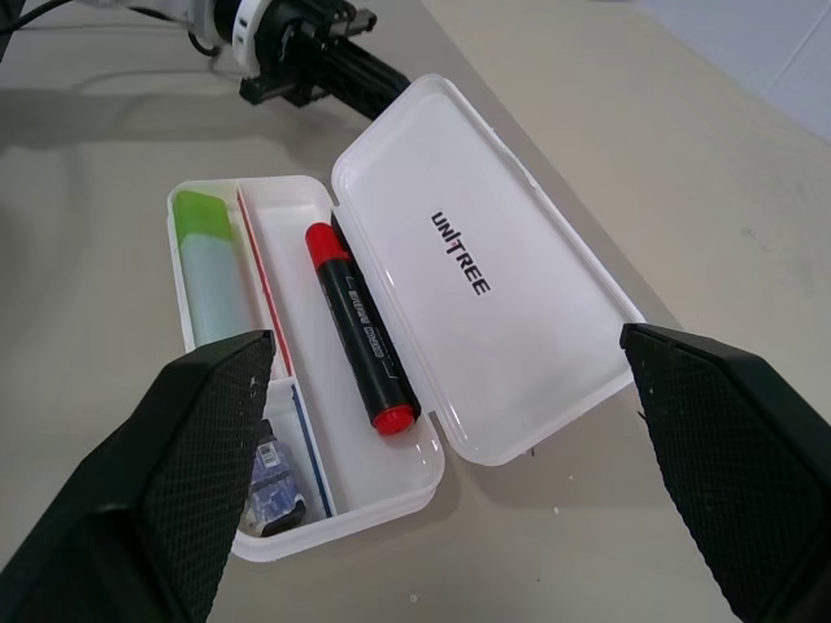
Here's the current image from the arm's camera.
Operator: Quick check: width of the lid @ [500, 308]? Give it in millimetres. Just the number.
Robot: 93
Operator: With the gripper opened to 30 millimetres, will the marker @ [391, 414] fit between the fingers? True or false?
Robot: true
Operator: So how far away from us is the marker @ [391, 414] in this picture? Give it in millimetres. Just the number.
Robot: 212
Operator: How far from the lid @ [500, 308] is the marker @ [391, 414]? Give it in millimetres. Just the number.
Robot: 64
